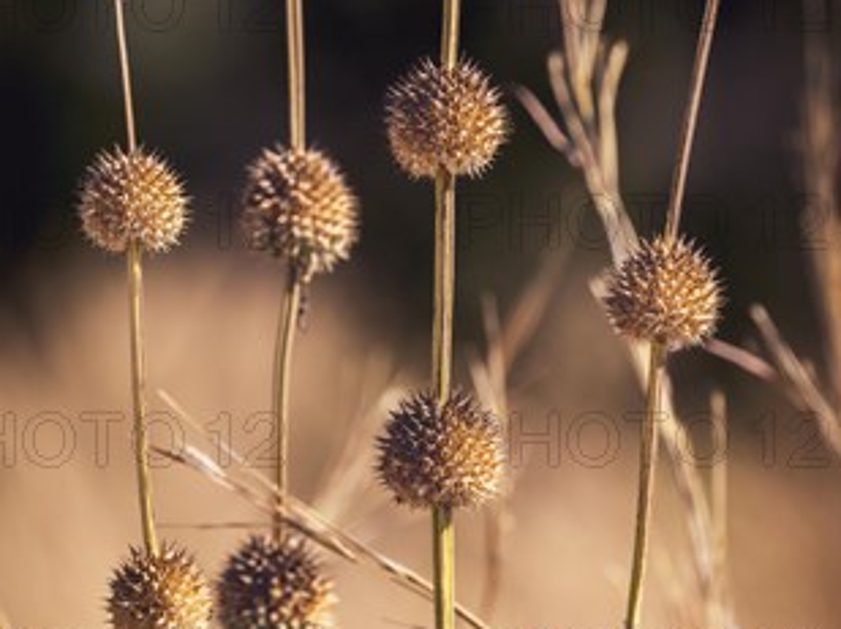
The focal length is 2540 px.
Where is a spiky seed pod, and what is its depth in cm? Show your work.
Pixel: (298, 208)
Opposite edges: (265, 151), (333, 268)
Apparent size = √((333 − 265)² + (268 − 151)²) = 135 px
Real size ≈ 5.6 cm
Distance from the camera = focal length × real size / apparent size = 2540 × 5.6 / 135 = 105.4 cm
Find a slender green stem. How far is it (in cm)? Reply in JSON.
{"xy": [698, 85], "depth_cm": 95.6}
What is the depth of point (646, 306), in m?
1.019
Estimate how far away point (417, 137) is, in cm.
102.4
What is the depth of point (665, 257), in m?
1.022
